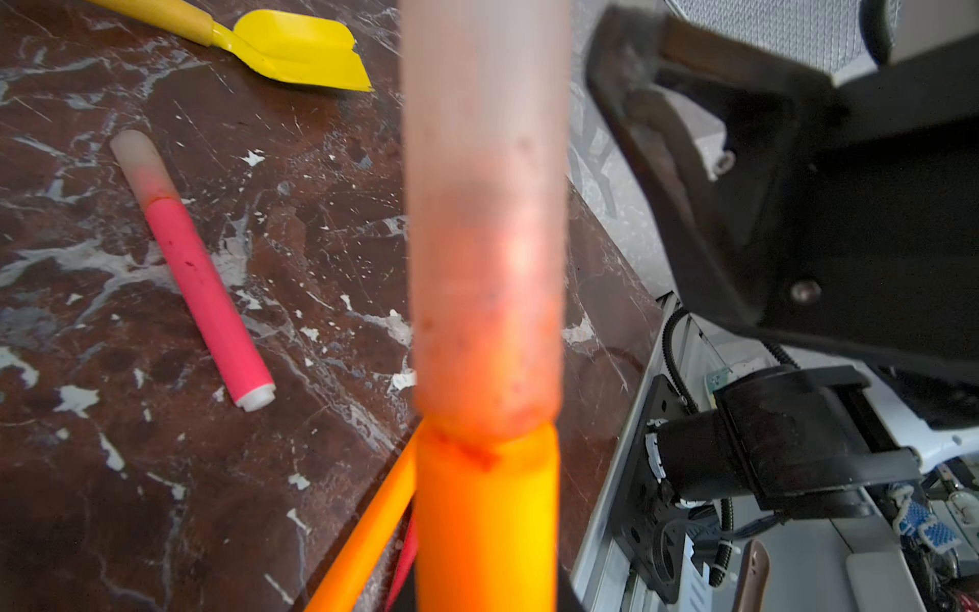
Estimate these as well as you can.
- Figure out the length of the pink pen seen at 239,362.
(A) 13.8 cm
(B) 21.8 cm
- (A) 13.8 cm
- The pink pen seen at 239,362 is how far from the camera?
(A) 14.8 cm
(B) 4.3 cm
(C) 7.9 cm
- (A) 14.8 cm
